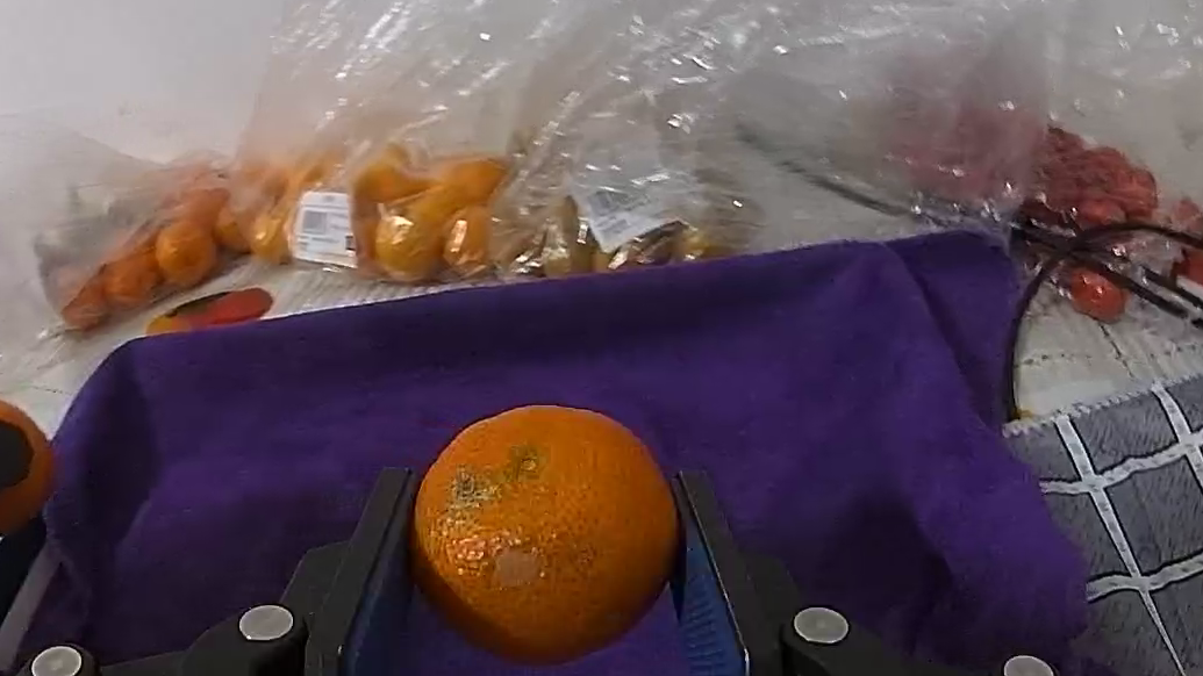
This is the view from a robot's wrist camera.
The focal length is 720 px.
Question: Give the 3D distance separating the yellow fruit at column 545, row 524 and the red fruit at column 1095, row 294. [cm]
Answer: 24.7 cm.

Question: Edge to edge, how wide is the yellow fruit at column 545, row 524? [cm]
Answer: 3.8 cm.

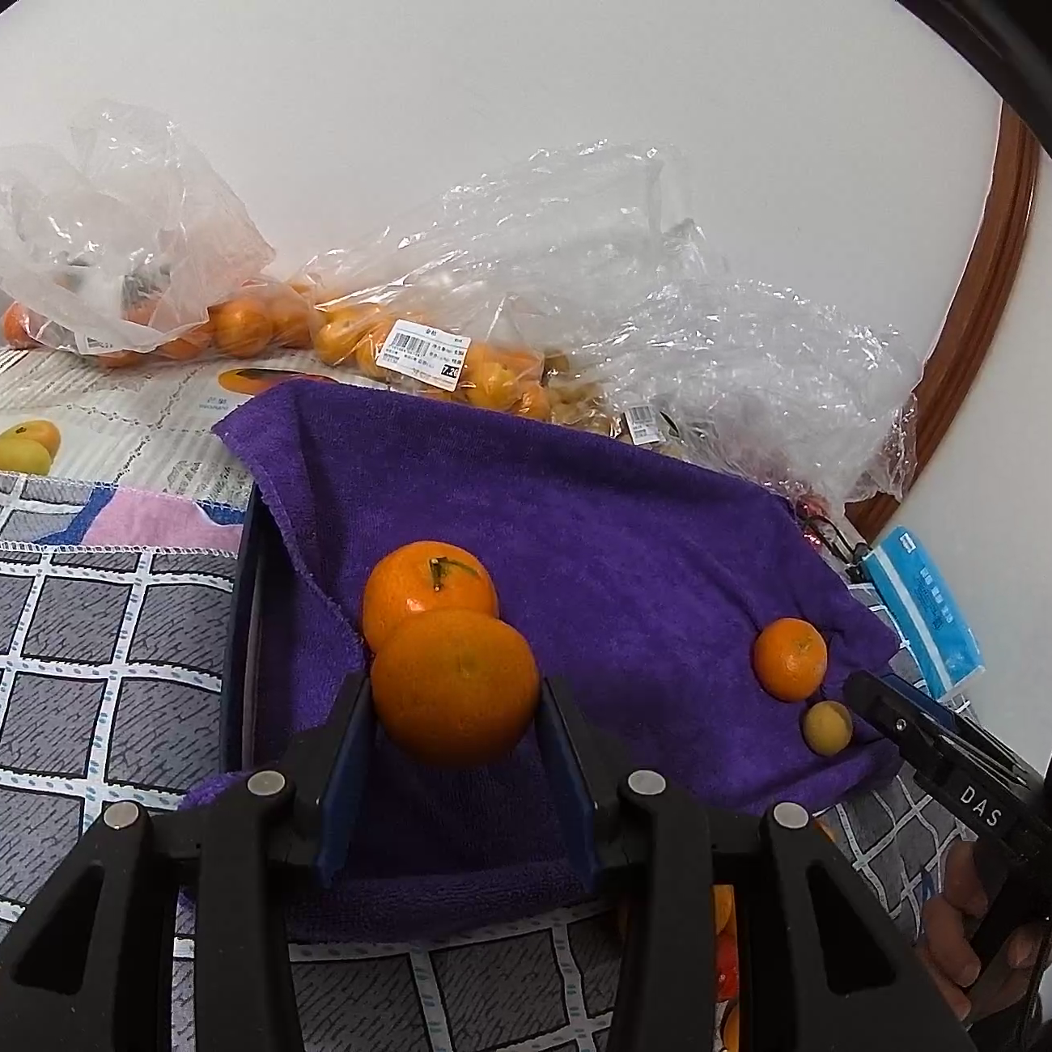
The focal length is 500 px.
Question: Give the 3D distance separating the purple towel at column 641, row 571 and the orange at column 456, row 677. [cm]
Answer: 16.5 cm.

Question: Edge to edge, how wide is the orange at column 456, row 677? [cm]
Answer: 3.8 cm.

